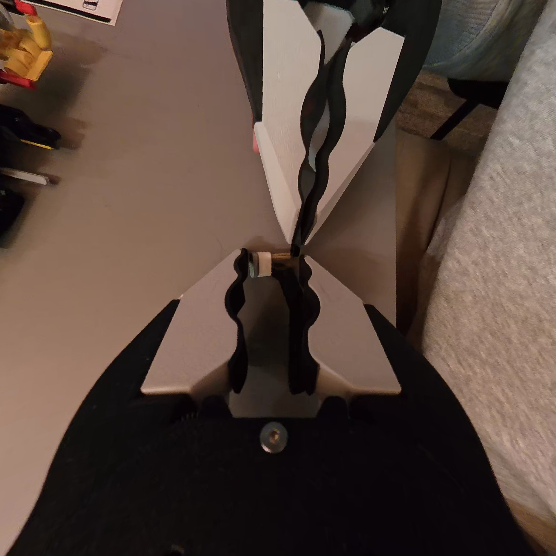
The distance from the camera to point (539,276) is 5.2 in.
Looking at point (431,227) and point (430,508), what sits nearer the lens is point (430,508).
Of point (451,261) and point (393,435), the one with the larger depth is point (451,261).
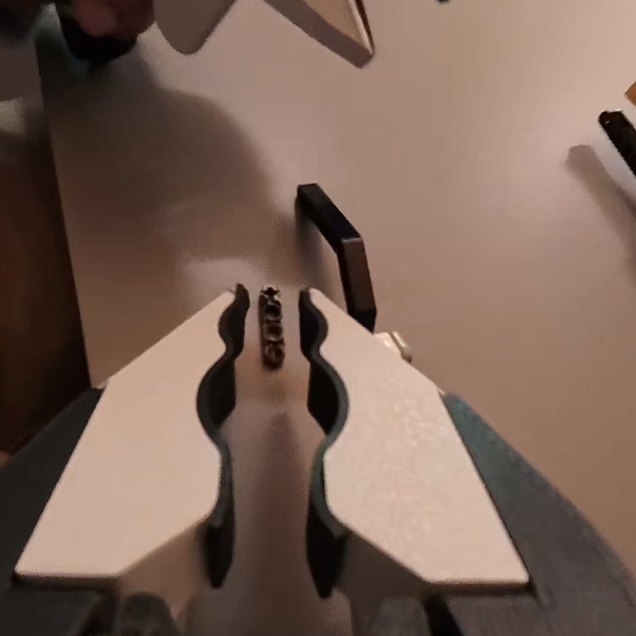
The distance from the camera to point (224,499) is 2.9 in.
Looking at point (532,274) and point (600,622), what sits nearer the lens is point (600,622).
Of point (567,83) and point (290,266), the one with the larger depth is point (567,83).
